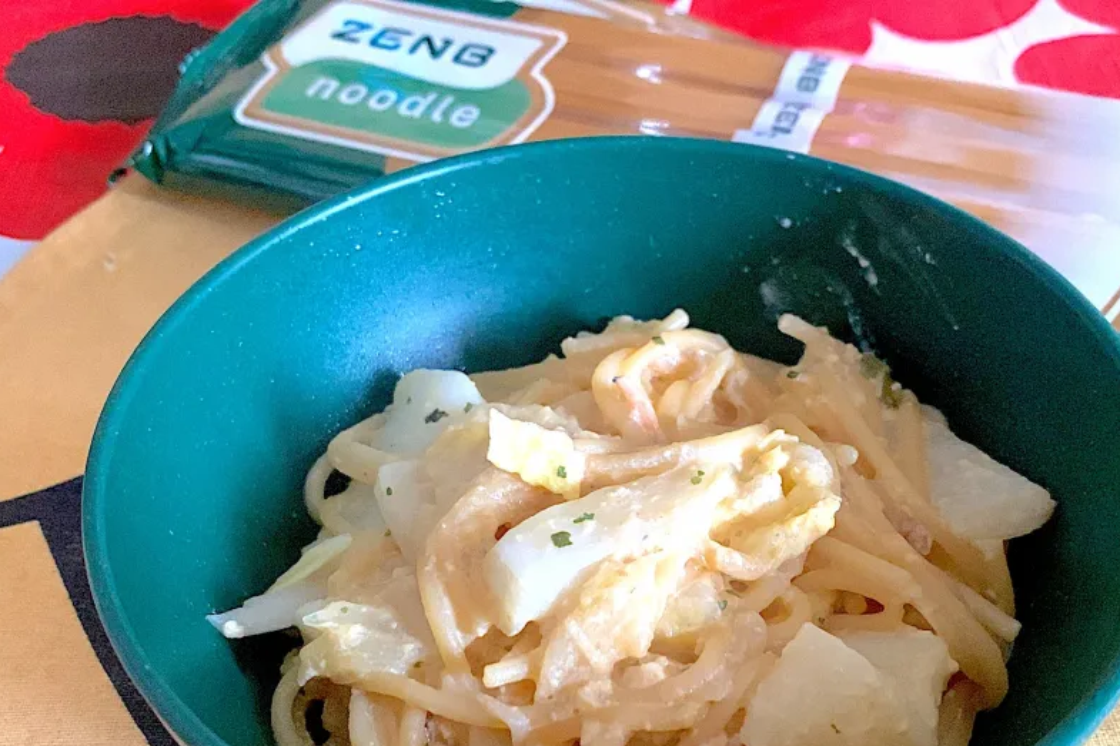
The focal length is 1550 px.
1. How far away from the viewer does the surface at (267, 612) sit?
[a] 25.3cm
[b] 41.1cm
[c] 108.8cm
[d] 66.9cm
[a]
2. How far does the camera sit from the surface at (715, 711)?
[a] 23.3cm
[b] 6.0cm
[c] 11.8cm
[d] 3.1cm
[a]
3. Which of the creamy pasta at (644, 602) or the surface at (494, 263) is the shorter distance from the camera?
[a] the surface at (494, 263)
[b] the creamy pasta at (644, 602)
[b]
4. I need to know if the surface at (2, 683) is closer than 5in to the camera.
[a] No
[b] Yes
[a]
